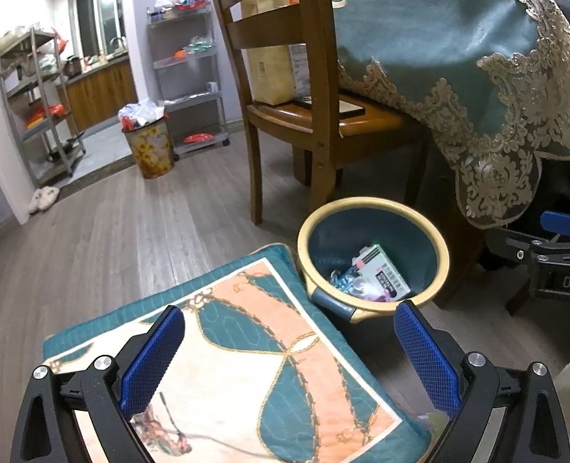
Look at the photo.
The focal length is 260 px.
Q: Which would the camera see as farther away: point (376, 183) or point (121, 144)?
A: point (121, 144)
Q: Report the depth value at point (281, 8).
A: 0.302 meters
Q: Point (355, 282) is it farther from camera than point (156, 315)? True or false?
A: true
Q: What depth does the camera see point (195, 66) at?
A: 1.202 meters
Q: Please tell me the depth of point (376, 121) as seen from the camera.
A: 0.445 meters
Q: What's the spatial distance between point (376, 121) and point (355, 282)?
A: 0.334 meters
